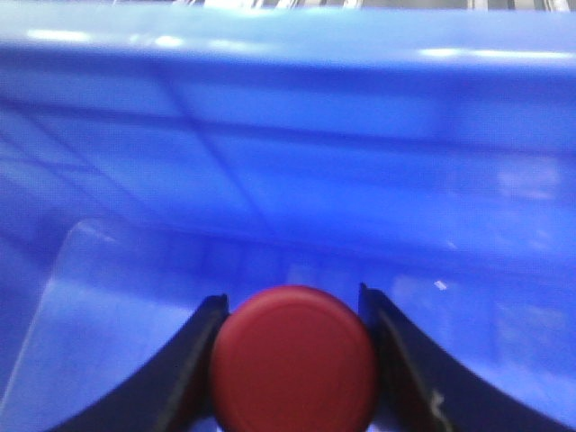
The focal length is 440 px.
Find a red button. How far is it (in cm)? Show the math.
Location: (294, 369)
Edge pixels: (211, 359), (375, 359)
Size in the image = 375 - 211 = 164 px
Actual size ~ 3.3 cm
Depth = focal length * actual size / size in the image = 440 * 3.3 / 164 = 8.9 cm
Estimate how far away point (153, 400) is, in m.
0.070
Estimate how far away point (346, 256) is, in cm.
23.4
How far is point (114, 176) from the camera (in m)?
0.176
